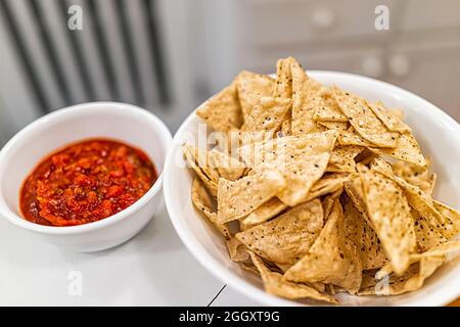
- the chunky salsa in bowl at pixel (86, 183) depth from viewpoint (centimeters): 51
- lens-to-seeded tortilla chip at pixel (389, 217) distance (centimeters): 43
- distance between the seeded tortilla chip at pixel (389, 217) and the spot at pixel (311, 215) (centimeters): 5
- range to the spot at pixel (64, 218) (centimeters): 50
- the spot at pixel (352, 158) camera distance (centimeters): 48
